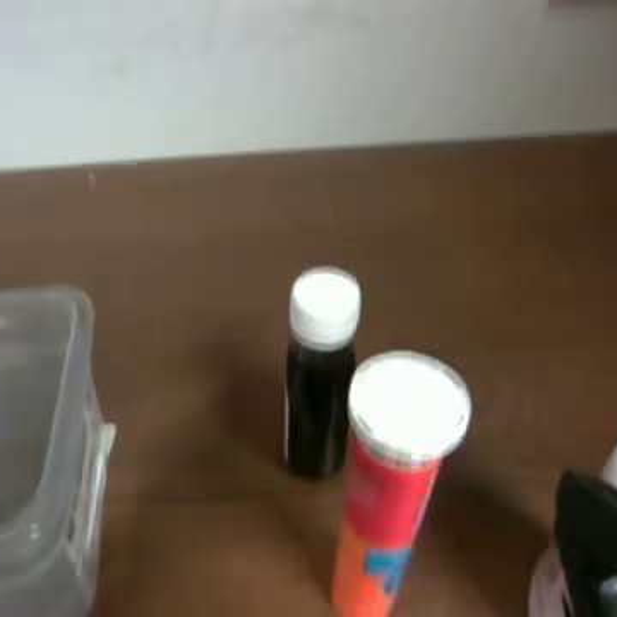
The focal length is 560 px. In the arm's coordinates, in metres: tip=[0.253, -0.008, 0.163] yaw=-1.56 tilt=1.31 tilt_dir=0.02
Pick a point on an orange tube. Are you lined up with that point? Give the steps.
Orange tube: at (393, 480)
Going straight down, the gripper lands: below the picture
Gap right in the picture ≈ 0.042 m
Gap up in the picture ≈ 0.042 m
Picture right, in the arm's axes = (cos(yaw), sin(yaw)) = (cos(-1.56), sin(-1.56)) = (0.011, -1.000)
Picture up, in the arm's axes = (-sin(yaw), cos(yaw)) = (1.000, 0.011)
Move = gap right * picture right + gap up * picture up = 0.042 * (0.011, -1.000) + 0.042 * (1.000, 0.011) = (0.042, -0.042) m
New position = tip + move = (0.253, -0.008) + (0.042, -0.042) = (0.295, -0.050) m
Length of the move = sqrt(0.042^2 + (-0.042)^2) = 0.059 m
Lined up (within 0.02 m)? 0.059 >= 0.02, so no
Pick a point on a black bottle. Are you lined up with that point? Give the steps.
Black bottle: at (321, 372)
Going straight down, the gripper lands: below the picture
Gap right in the picture ≈ 0.031 m
Gap up in the picture ≈ 0.119 m
Picture right, in the arm's axes = (cos(yaw), sin(yaw)) = (cos(-1.56), sin(-1.56)) = (0.011, -1.000)
Picture up, in the arm's axes = (-sin(yaw), cos(yaw)) = (1.000, 0.011)
Move = gap right * picture right + gap up * picture up = 0.031 * (0.011, -1.000) + 0.119 * (1.000, 0.011) = (0.119, -0.030) m
New position = tip + move = (0.253, -0.008) + (0.119, -0.030) = (0.372, -0.038) m
Length of the move = sqrt(0.119^2 + (-0.030)^2) = 0.123 m
Lined up (within 0.02 m)? 0.123 >= 0.02, so no
